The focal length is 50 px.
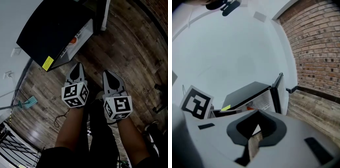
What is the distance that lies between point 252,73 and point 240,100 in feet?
1.41

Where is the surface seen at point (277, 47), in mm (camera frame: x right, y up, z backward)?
(323, 566, -635)

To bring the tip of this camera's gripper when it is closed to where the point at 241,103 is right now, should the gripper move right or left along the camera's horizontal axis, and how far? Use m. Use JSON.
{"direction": "left", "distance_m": 0.091}

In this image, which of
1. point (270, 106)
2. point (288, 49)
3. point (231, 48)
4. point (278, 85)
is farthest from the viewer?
point (288, 49)

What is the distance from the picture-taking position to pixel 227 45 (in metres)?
0.50

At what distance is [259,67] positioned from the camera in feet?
2.23

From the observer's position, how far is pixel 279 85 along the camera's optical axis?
396 millimetres

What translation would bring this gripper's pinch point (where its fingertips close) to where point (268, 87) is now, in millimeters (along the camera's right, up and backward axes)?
(91, 26, -259)

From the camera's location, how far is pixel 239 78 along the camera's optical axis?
622 millimetres

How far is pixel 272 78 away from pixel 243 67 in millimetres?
474

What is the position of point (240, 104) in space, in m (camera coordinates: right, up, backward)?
(-0.104, -0.132, -0.299)

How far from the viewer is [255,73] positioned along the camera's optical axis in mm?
675

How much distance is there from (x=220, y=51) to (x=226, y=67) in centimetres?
23.0

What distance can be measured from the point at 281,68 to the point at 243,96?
73.6 centimetres

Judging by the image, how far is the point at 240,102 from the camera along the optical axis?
30.1cm

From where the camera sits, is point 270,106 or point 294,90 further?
point 294,90

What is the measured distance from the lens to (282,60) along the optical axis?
2.175ft

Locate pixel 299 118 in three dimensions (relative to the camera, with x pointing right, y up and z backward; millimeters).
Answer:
(495, -397, -375)

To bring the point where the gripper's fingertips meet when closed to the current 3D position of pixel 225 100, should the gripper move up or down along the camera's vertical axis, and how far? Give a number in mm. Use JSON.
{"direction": "down", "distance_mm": 104}

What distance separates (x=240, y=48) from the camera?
0.55 m

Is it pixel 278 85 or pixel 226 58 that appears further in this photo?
pixel 226 58

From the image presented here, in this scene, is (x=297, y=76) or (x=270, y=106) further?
(x=297, y=76)

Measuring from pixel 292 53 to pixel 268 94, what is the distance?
31.59 inches

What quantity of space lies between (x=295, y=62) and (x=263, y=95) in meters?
0.78

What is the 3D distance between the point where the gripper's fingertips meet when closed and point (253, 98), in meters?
0.23

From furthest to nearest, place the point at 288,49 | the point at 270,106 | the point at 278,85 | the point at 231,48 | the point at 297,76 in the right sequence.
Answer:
the point at 297,76
the point at 288,49
the point at 231,48
the point at 270,106
the point at 278,85

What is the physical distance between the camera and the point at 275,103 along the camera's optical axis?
390mm
